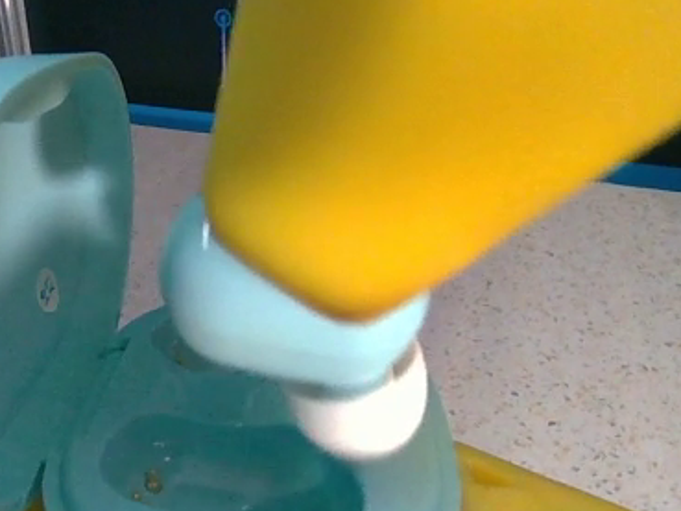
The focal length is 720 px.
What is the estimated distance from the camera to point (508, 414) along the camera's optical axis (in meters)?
0.347

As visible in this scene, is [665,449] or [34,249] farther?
[665,449]

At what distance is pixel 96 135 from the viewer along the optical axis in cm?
9.0

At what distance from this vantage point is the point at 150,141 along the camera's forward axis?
630mm

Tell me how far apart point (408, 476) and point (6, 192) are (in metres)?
0.048

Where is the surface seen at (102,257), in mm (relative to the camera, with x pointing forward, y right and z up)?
(95, -33, 0)

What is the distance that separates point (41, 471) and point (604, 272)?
1.443ft

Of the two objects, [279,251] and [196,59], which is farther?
[196,59]

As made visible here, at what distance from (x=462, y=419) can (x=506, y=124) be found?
0.318m

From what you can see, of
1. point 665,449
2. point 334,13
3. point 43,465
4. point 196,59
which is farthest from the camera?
point 196,59

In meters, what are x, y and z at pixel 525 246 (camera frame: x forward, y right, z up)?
(0.487, 0.118, 0.007)

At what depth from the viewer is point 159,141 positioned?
0.631 meters

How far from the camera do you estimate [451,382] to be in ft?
1.196

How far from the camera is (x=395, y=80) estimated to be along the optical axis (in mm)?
39

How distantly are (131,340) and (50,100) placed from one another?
3.0 cm

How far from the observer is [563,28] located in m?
0.036

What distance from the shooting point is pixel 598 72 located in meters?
0.037

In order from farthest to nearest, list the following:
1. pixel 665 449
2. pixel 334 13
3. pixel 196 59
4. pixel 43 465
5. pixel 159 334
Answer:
1. pixel 196 59
2. pixel 665 449
3. pixel 159 334
4. pixel 43 465
5. pixel 334 13

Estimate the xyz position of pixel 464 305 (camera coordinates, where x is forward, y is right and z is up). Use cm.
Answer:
(42.5, 6.9, -2.8)

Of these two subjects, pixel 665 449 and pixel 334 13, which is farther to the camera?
pixel 665 449

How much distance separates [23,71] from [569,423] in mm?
327

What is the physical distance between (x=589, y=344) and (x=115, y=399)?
1.181 feet

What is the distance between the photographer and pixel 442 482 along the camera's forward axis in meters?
0.068
